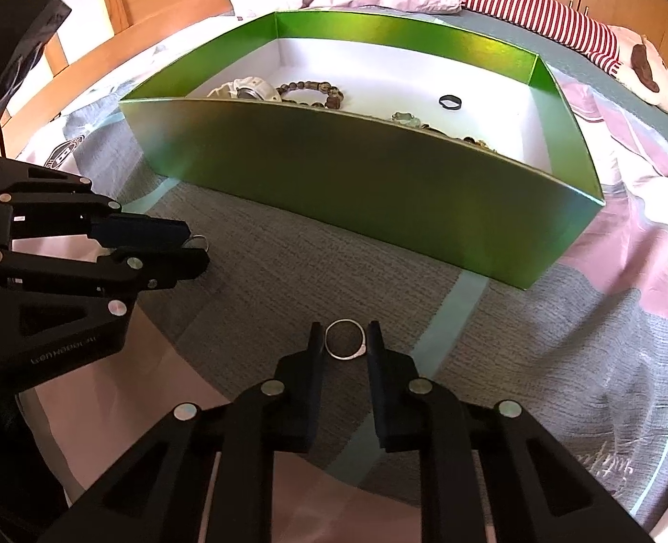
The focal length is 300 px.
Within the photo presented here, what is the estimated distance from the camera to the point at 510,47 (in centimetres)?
16.3

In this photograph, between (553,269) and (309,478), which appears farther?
(553,269)

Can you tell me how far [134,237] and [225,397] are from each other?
88mm

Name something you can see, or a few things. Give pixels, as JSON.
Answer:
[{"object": "red-and-white striped cushion", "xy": [538, 16]}]

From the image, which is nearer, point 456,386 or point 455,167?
point 455,167

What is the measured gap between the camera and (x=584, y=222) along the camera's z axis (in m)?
0.082

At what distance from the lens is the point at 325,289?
5.52 inches

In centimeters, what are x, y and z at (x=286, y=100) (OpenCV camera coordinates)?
(-4.2, -14.4, 21.8)

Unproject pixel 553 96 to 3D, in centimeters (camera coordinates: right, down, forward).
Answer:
(14.4, -11.3, 12.8)

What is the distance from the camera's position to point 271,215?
0.534ft

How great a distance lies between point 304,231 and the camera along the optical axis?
0.514 ft

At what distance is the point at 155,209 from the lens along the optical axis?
17.5 cm

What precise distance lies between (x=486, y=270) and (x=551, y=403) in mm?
76

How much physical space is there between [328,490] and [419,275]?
108 millimetres

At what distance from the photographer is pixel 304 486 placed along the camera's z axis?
0.097 metres

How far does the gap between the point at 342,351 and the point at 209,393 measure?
0.211 ft

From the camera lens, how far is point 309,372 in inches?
3.45
